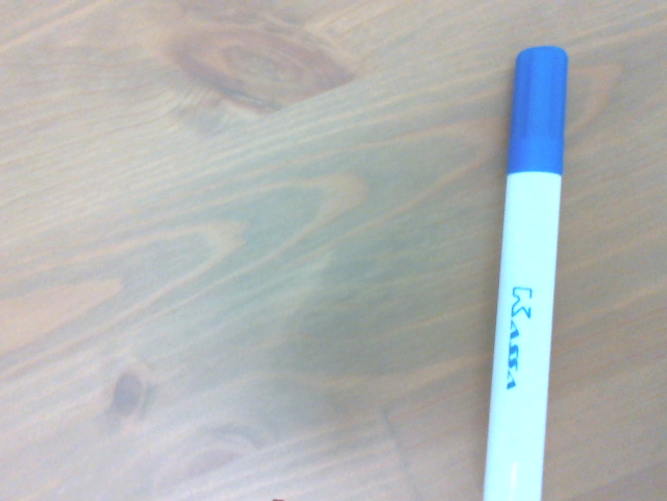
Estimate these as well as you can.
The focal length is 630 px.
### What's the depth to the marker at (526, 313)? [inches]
6.8 in

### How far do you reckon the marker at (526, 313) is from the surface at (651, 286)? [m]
0.043 m

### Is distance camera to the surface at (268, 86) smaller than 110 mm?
no

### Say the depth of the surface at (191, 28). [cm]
19.5 cm

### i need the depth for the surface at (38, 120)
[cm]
19.4 cm

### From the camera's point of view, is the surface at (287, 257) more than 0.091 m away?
yes

